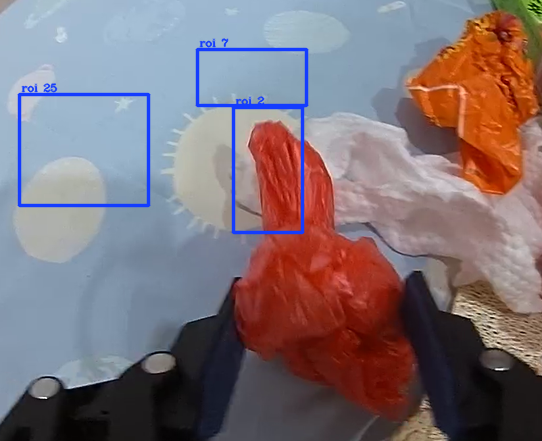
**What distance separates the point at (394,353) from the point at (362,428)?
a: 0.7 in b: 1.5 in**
b

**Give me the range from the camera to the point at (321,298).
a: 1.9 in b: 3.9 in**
b

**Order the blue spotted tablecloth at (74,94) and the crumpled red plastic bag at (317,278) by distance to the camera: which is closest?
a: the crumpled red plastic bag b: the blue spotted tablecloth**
a

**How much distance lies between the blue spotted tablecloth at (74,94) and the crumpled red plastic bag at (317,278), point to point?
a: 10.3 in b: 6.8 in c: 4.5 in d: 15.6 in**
b

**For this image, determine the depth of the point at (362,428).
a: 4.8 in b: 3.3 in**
a

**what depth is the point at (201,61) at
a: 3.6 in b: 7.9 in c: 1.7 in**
b

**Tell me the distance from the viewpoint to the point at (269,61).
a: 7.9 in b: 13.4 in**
a

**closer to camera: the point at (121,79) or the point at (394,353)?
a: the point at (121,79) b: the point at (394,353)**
b

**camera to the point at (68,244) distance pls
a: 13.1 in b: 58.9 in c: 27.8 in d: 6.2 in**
d

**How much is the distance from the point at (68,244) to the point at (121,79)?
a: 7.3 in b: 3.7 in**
b

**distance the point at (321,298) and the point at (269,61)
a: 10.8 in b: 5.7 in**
b

